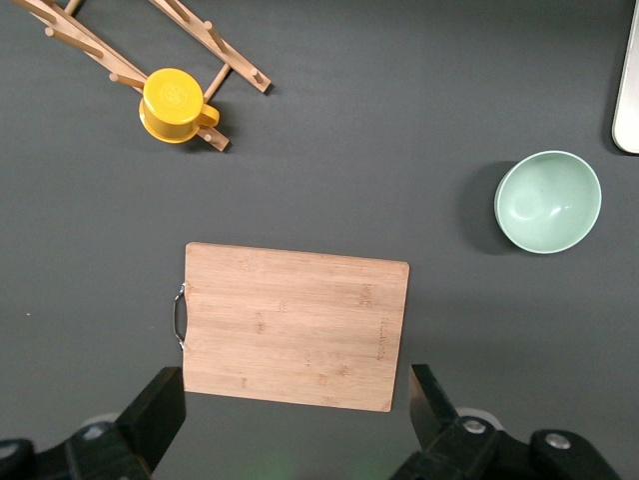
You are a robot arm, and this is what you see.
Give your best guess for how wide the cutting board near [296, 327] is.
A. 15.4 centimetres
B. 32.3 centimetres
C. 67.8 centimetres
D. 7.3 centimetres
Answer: B. 32.3 centimetres
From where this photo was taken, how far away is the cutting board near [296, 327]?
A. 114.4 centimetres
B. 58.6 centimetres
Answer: B. 58.6 centimetres
